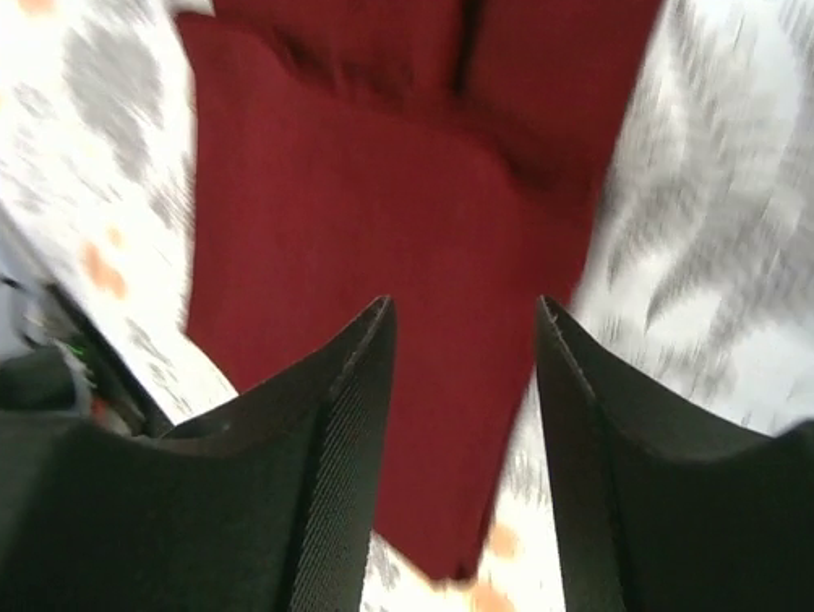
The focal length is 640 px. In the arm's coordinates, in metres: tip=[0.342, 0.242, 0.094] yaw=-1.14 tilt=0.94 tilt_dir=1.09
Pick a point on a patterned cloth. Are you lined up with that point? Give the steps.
Patterned cloth: at (787, 267)
Spot straight below the gripper: (624, 254)
Error right in the picture ≈ 0.050 m
Error up in the picture ≈ 0.003 m
Picture right, in the arm's axes = (cos(yaw), sin(yaw)) = (cos(-1.14), sin(-1.14)) = (0.418, -0.909)
Picture up, in the arm's axes = (-sin(yaw), cos(yaw)) = (0.909, 0.418)
Move = error right · picture right + error up · picture up = 0.050 · (0.418, -0.909) + 0.003 · (0.909, 0.418) = (0.024, -0.044) m
Target = tip + move = (0.342, 0.242) + (0.024, -0.044) = (0.366, 0.198) m
Length of the move = √(0.024² + (-0.044)²) = 0.050 m
Lined up (within 0.02 m)? 0.050 ≥ 0.02, so no
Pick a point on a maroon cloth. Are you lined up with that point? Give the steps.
Maroon cloth: at (415, 59)
Spot straight below the gripper: (624, 254)
Error right in the picture ≈ -0.083 m
Error up in the picture ≈ 0.066 m
Picture right, in the arm's axes = (cos(yaw), sin(yaw)) = (cos(-1.14), sin(-1.14)) = (0.418, -0.909)
Picture up, in the arm's axes = (-sin(yaw), cos(yaw)) = (0.909, 0.418)
Move = error right · picture right + error up · picture up = -0.083 · (0.418, -0.909) + 0.066 · (0.909, 0.418) = (0.025, 0.103) m
Target = tip + move = (0.342, 0.242) + (0.025, 0.103) = (0.367, 0.345) m
Length of the move = √(0.025² + 0.103²) = 0.106 m
Lined up (within 0.02 m)? 0.106 ≥ 0.02, so no
